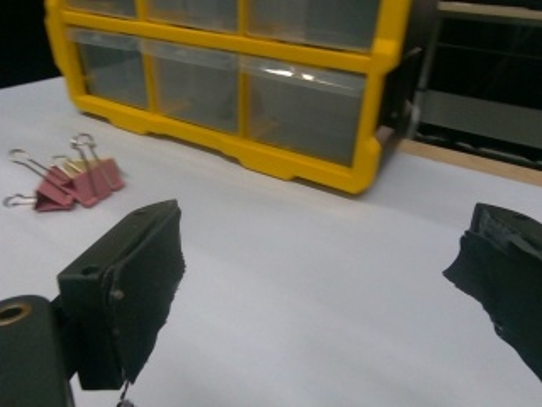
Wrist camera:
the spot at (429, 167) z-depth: 0.39 m
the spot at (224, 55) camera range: 0.33 m
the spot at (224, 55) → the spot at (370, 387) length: 0.28 m
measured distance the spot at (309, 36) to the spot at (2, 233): 0.27 m
